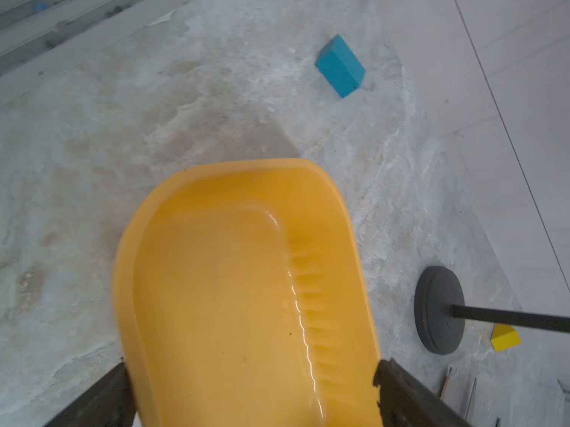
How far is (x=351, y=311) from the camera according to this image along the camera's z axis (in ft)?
0.62

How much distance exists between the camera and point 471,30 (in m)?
0.36

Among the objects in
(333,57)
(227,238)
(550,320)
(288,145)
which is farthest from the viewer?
(550,320)

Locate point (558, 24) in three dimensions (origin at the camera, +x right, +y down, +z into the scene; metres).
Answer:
(0.304, -0.199, 0.330)

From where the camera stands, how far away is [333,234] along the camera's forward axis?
0.625ft

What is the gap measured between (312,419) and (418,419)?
0.601 ft

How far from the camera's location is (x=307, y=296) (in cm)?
21.3

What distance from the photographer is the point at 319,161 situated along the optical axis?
10.59 inches

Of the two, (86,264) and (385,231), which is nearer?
(86,264)

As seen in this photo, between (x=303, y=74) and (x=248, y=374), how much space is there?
0.27 meters

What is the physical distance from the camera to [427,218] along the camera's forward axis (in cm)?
38.9

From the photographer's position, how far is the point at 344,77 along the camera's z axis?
0.28m

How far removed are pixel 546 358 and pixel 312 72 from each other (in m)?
0.84

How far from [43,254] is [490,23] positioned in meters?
0.50

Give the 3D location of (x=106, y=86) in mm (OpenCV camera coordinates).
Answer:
(-117, -78, 159)

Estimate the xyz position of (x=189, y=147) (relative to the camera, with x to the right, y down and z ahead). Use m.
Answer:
(-0.073, -0.047, 0.188)

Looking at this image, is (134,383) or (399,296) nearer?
(134,383)

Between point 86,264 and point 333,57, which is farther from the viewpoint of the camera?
point 333,57

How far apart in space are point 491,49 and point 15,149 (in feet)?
1.64

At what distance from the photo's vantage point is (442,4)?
354mm

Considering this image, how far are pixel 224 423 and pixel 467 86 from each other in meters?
0.48

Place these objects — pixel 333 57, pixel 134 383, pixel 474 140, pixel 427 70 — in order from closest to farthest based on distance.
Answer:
pixel 134 383, pixel 333 57, pixel 427 70, pixel 474 140

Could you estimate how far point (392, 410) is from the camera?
3.25 inches
